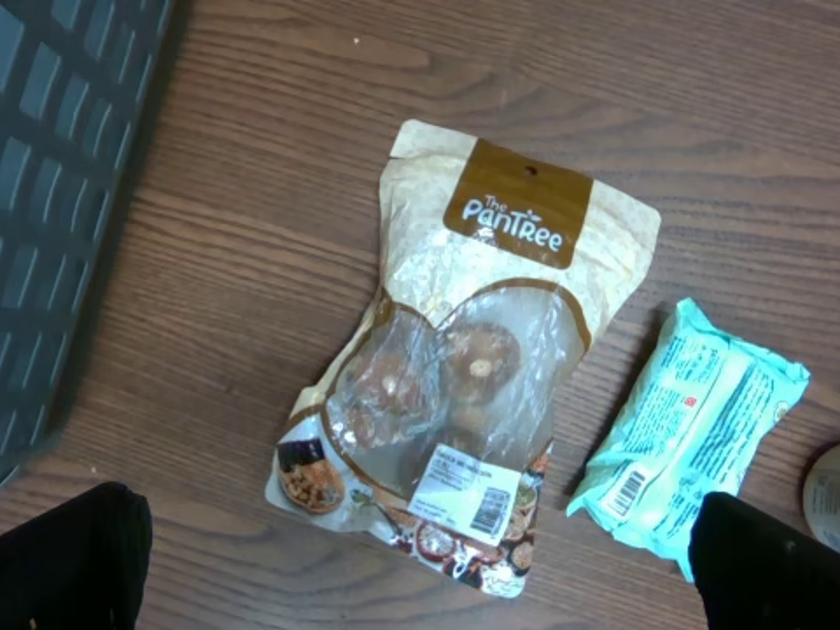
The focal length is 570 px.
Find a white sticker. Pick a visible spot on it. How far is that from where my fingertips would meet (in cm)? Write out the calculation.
Where the fingertips would meet: at (409, 517), depth ≈ 9.5 cm
White sticker: at (478, 490), depth ≈ 27.9 cm
Ahead = object depth - fingertip depth = 27.9 - 9.5 = 18.4 cm
Right of the fingertips ≈ 3.2 cm
Down from the fingertips ≈ 5.2 cm
Distance = sqrt(ahead^2 + right^2 + down^2) = sqrt(18.4^2 + 3.2^2 + 5.2^2) = 19.4 cm
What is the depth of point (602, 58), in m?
0.329
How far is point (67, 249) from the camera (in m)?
0.254
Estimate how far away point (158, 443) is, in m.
0.318
